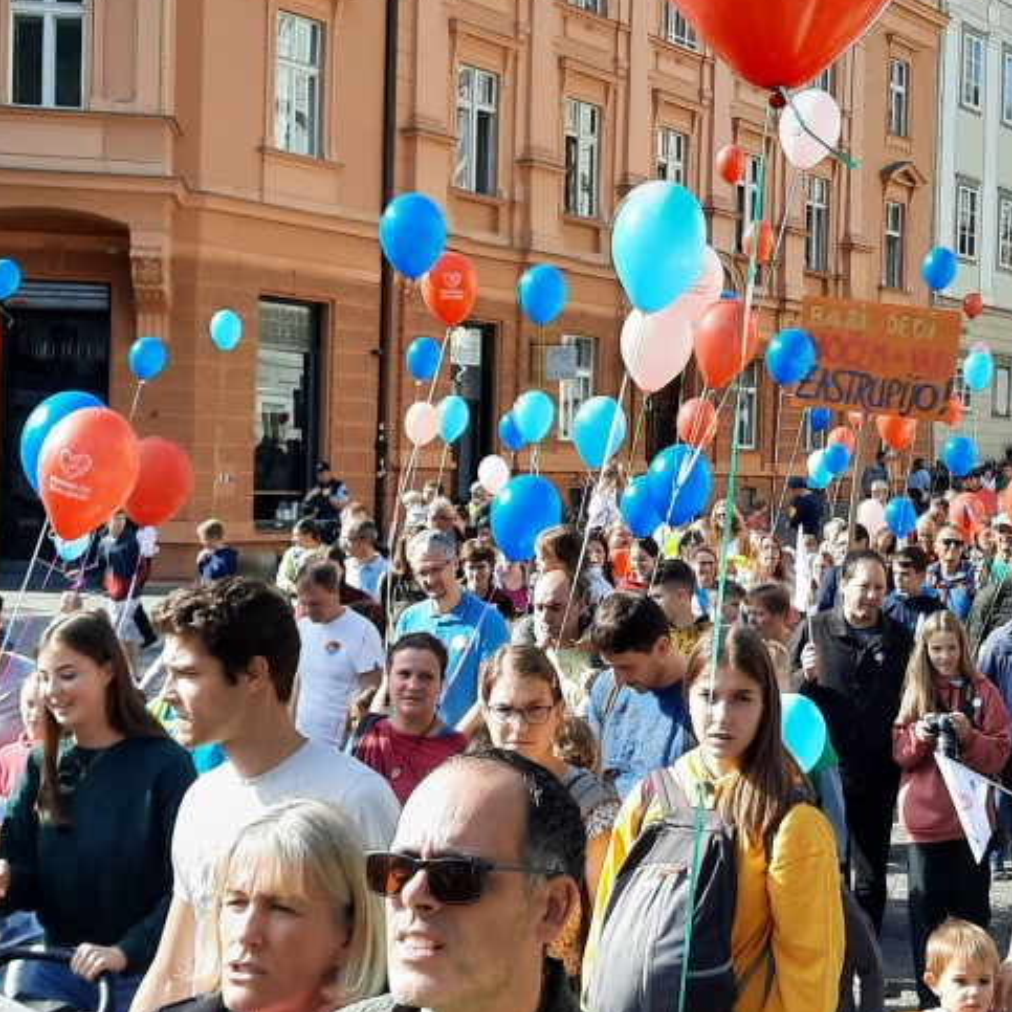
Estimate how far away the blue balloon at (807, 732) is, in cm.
479.1
